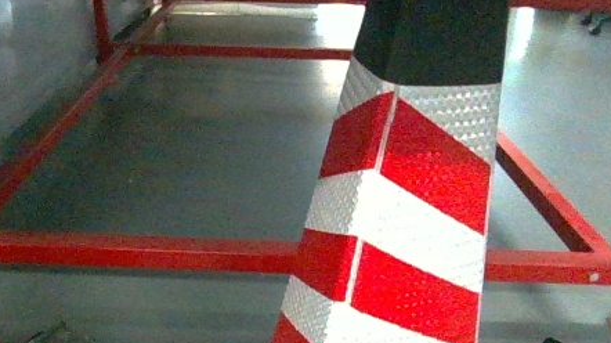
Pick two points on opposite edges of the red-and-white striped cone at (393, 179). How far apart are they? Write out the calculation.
Real size ≈ 15.5 cm
Edges: (321, 173), (488, 188)
Size in pixels = √((488 - 321)² + (188 - 173)²) = 168 px
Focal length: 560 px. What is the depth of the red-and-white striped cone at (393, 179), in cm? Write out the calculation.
Depth = focal length × real size / size in pixels = 560 × 15.5 / 168 = 51.7 cm
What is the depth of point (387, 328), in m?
0.536
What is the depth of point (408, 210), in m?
0.486
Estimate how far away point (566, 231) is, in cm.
101.0
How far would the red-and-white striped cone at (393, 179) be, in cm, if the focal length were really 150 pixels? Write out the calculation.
Depth = focal length × real size / size in pixels = 150 × 15.5 / 168 = 13.8 cm
